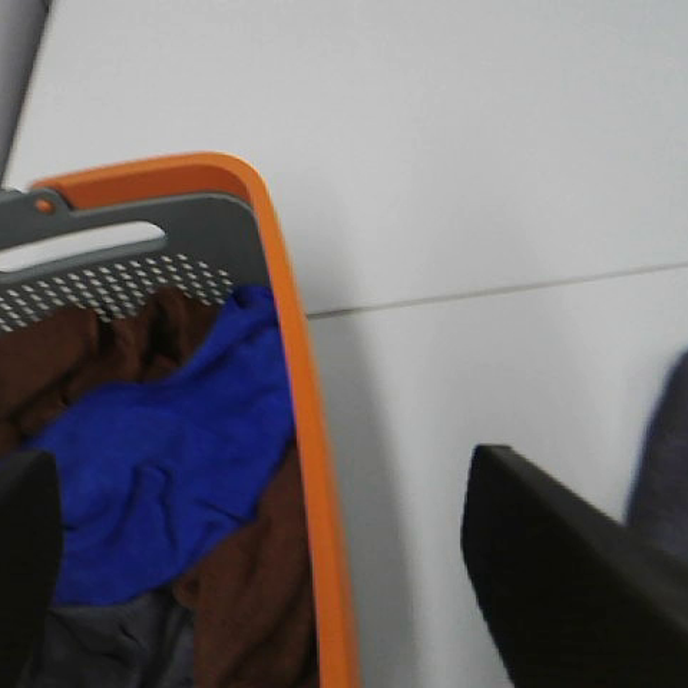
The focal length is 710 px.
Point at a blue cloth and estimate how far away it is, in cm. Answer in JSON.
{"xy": [168, 462], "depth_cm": 44.0}
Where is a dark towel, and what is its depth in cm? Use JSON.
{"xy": [248, 591], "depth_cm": 36.1}
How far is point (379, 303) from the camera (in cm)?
53.2
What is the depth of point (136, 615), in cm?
40.3
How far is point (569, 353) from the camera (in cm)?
47.6
